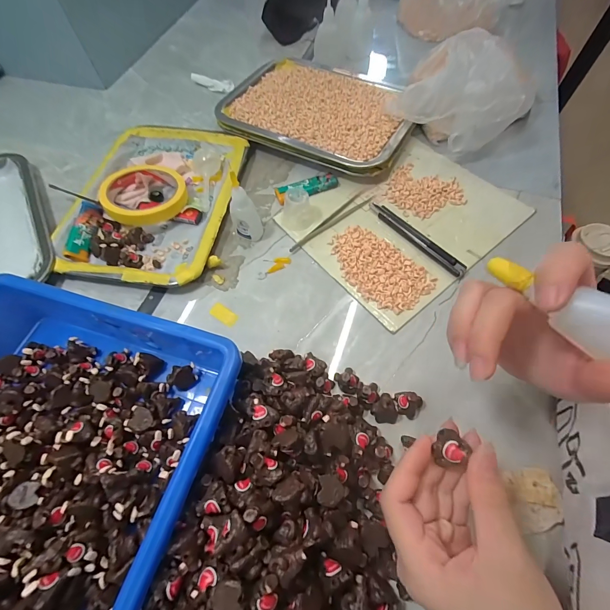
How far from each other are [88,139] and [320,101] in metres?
0.36

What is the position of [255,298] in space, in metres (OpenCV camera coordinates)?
(-0.053, -0.007, 0.344)

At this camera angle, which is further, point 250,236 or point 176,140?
point 176,140

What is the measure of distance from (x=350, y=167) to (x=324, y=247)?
109 mm

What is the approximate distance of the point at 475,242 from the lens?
1.214ft

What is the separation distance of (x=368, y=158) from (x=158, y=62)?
0.47m

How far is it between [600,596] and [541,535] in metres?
0.07

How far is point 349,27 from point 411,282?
48.1 centimetres

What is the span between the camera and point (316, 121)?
1.426ft

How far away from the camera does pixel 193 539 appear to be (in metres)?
0.21

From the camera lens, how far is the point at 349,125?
0.43m

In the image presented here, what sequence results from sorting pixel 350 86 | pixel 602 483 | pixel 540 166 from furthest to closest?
1. pixel 350 86
2. pixel 540 166
3. pixel 602 483

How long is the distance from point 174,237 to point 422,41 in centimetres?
58.7

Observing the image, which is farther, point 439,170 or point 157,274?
point 439,170

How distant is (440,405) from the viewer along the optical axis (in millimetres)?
285

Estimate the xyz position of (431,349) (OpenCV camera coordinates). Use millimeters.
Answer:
(124, 43, 313)

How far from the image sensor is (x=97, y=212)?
39.1 centimetres

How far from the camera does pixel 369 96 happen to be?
467 mm

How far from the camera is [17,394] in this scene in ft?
0.90

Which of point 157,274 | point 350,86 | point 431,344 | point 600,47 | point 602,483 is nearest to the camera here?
point 602,483

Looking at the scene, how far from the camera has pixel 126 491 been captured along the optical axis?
0.761 ft

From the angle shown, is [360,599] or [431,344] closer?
[360,599]

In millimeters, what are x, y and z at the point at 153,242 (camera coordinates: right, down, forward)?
(-180, -74, 382)
